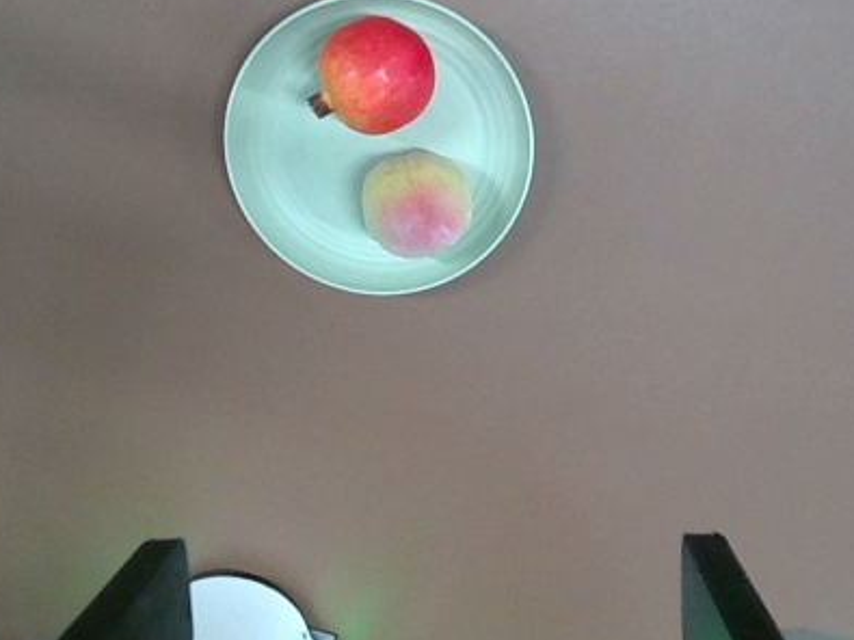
- the fruit located at column 372, row 59 left/right of gripper: left
- end effector to the fruit located at column 372, row 59 axial: 0.397 m
